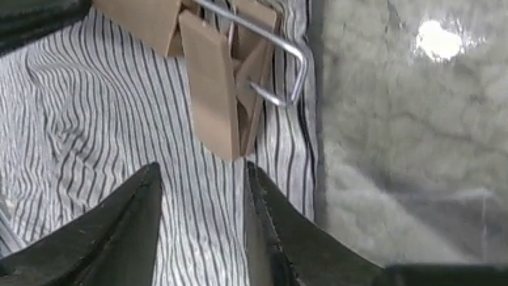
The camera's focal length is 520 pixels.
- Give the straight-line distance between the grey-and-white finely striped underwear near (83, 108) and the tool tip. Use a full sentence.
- The Euclidean distance from the gripper fingertips to the grey-and-white finely striped underwear near (83, 108) is 15.5 cm.
